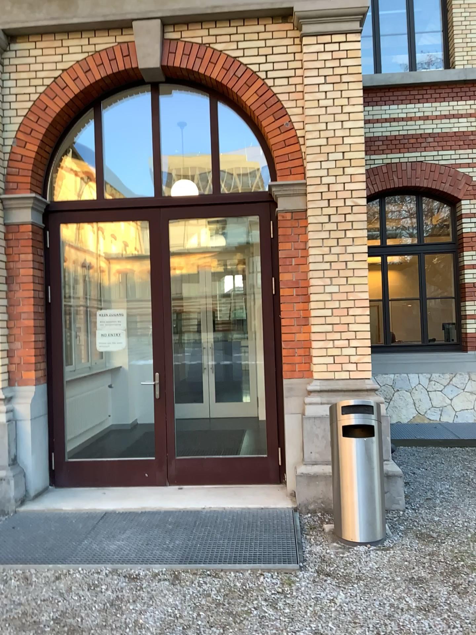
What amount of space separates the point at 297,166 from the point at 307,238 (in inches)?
26.8

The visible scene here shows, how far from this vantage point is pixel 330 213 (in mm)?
4723

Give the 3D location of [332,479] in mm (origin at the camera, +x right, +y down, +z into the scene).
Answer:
(813, 1435, 4516)

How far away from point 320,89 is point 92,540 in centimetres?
419

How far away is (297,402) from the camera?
4.72 m

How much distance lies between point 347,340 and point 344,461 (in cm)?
120

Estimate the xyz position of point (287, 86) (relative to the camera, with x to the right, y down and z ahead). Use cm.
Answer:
(47, -207, 489)

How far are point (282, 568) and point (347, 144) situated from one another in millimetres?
3487

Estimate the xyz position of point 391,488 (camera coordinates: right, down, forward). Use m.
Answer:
(1.36, 1.56, 4.64)

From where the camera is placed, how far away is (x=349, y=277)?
15.4 feet

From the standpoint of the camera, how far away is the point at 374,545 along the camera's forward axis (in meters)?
3.76

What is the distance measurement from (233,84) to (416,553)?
4.19m

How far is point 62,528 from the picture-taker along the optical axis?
412 centimetres

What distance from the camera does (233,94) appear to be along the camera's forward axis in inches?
196

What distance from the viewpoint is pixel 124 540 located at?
388 centimetres

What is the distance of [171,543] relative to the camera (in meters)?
3.83

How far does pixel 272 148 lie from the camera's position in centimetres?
495
